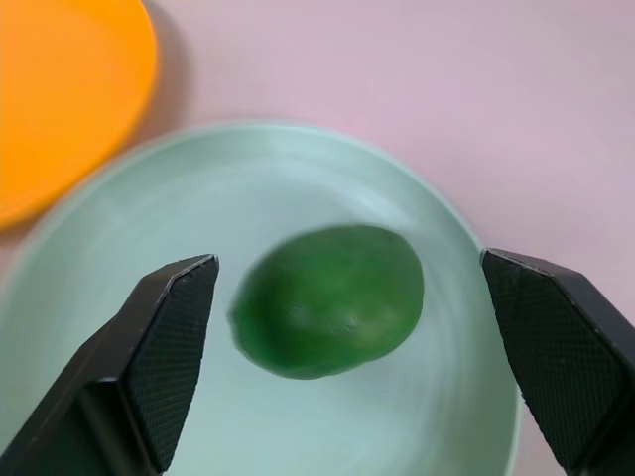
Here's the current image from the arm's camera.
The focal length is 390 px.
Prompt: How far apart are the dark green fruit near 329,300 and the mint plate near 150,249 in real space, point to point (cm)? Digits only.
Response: 9.2

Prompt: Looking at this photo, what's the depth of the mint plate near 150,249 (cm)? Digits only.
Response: 16.9

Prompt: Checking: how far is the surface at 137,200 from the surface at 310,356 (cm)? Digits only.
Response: 10.5

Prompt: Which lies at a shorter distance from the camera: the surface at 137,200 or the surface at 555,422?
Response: surface at 555,422

